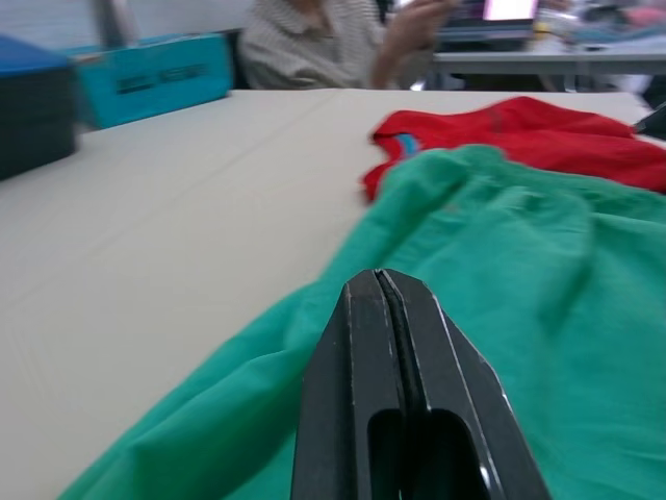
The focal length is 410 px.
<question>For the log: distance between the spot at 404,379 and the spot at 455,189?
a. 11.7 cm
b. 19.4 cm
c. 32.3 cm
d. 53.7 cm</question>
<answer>b</answer>
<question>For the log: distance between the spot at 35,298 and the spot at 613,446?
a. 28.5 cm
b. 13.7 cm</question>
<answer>a</answer>
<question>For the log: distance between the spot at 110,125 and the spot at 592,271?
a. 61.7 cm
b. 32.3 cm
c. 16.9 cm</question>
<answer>a</answer>
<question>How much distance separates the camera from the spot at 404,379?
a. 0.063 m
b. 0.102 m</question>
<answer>a</answer>
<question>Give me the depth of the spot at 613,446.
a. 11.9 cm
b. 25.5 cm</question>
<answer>a</answer>
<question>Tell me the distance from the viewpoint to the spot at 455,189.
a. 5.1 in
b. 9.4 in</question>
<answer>b</answer>
